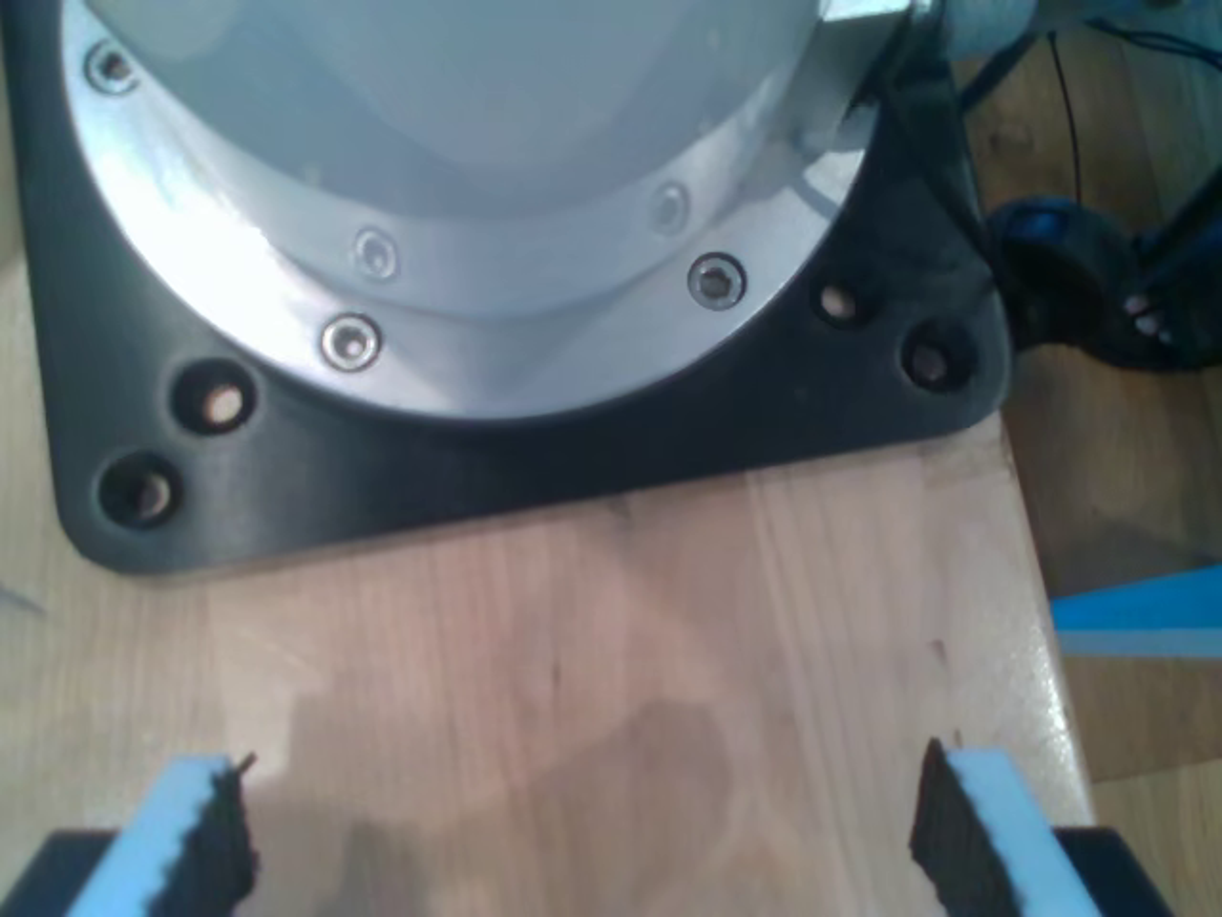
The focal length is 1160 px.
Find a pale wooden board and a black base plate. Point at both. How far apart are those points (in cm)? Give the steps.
Pale wooden board: at (611, 629), depth ≈ 18.2 cm
Black base plate: at (573, 432), depth ≈ 18.2 cm
Gap in the image plane ≈ 3.1 cm
Depth gap = 18.2 − 18.2 = 0.0 cm
Distance = √(gap in the image plane² + depth gap²) = √(3.1² + 0.0²) = 3.1 cm
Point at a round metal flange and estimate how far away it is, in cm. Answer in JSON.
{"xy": [478, 268], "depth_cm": 15.4}
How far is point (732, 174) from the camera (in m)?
0.165
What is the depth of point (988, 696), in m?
0.183
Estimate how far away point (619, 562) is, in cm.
18.3
